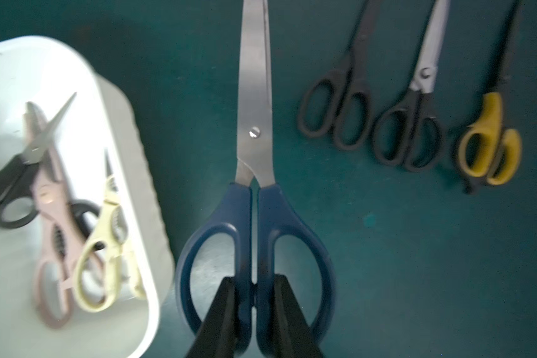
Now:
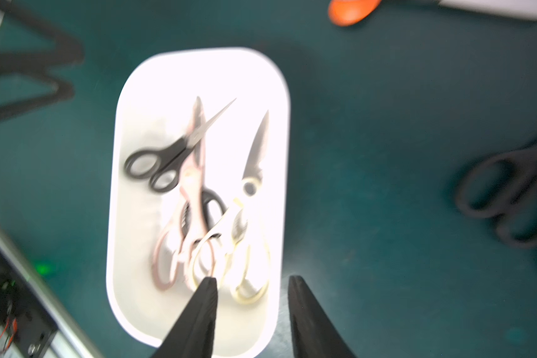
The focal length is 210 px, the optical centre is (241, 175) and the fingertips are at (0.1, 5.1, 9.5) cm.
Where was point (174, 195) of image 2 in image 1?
[38, 222]
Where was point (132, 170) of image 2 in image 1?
out of view
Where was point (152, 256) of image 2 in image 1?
[34, 297]
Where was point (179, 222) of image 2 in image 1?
[54, 248]
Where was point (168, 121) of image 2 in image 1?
[3, 141]
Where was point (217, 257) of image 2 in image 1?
[108, 265]
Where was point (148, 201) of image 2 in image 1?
[5, 239]
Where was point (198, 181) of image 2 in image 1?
[60, 196]
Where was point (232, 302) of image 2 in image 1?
[135, 303]
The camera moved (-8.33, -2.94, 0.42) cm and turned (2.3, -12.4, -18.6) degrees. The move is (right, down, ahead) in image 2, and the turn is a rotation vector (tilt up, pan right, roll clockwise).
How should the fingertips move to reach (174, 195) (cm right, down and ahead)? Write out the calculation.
Same point in image 1: (38, 222)
Lens distortion: small
Without the rotation = (38, 222) rotated by (-2.3, 12.4, 18.6) degrees = (106, 172)
Disparity in x = 106 - 174 = -68 px
Pixels from centre = 106 - 241 = -135 px
Depth = (focal length · move right - pixels from centre · move ahead) / disparity = (210 · (-8.33) - (-135) · 0.42) / (-68) = (-1749.3 - (-56.7)) / (-68) = -1692.6 / (-68) = 24.9 cm
Right of the camera = (x - centre x) · depth / focal length = (174 - 241) · 24.9 / 210 = -7.9 cm
Down from the camera = (y - centre y) · depth / focal length = (195 - 175) · 24.9 / 210 = 2.4 cm
From the fingertips = (right, down, depth) - fingertips = (-7.9, 2.4, 24.9) - (0.1, 5.1, 9.5) = (-8.0, -2.7, 15.4) cm
Would closing now pinch that exact spot? no
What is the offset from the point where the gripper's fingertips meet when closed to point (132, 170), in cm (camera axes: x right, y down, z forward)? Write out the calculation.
Same point in image 1: out of view, so can't triangulate
Depth ≈ 21.4 cm
Right of the camera = (x - centre x) · depth / focal length = (132 - 241) · 21.4 / 210 = -11.1 cm
Down from the camera = (y - centre y) · depth / focal length = (170 - 175) · 21.4 / 210 = -0.5 cm
From the fingertips = (right, down, depth) - fingertips = (-11.1, -0.5, 21.4) - (0.1, 5.1, 9.5) = (-11.2, -5.6, 11.9) cm
Would closing now pinch that exact spot? no
